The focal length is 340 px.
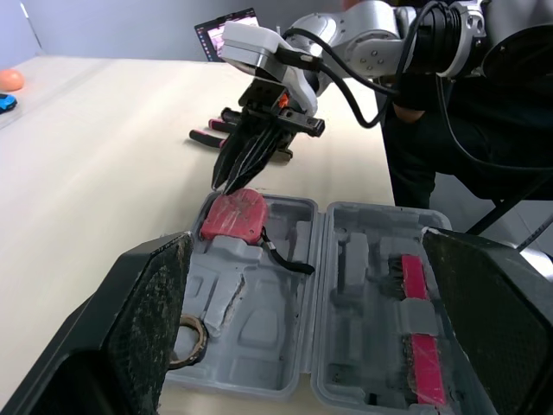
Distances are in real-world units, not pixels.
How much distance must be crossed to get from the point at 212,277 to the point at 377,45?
24.1 cm

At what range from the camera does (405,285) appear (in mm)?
269

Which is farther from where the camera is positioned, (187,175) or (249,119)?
(187,175)

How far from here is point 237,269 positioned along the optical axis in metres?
0.289

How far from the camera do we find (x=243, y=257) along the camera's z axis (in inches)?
11.77

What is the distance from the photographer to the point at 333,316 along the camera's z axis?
0.843 ft

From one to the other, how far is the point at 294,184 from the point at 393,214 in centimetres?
11.7

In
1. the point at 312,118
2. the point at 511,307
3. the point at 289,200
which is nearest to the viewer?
the point at 511,307

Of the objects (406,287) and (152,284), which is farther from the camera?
(406,287)

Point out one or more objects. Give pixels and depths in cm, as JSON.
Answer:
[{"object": "red tape measure", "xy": [234, 216], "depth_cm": 32.7}]

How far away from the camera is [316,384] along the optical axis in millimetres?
211

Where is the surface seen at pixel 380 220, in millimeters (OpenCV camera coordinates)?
(98, 13, 335)

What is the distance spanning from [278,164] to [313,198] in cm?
7.8

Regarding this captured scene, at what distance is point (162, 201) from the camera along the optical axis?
368 mm

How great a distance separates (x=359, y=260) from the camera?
29.2cm

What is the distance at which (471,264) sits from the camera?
0.259 ft

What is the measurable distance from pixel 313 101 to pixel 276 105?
0.038 meters

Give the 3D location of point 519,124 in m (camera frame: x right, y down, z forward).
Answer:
(0.562, -0.195, 0.800)
